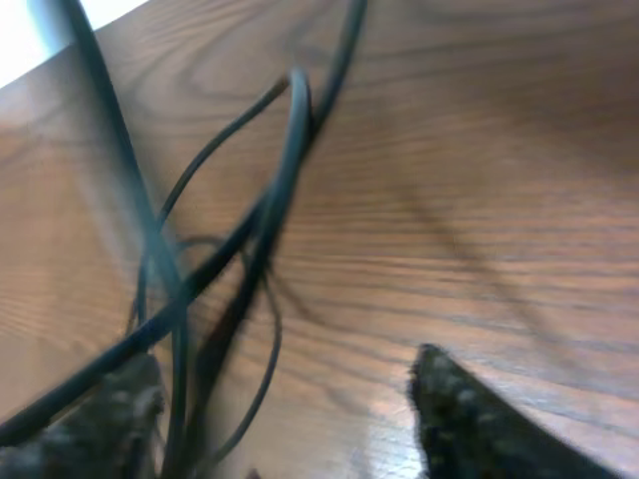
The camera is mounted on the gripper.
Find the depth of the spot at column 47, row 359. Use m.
Approximately 0.45 meters.
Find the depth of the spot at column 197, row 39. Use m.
Approximately 0.37 meters.
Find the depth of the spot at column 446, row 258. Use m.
Approximately 0.24 meters.
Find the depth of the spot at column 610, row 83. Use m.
Approximately 0.21 meters.
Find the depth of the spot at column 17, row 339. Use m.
Approximately 0.49 meters.
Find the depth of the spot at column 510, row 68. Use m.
Approximately 0.23 meters.
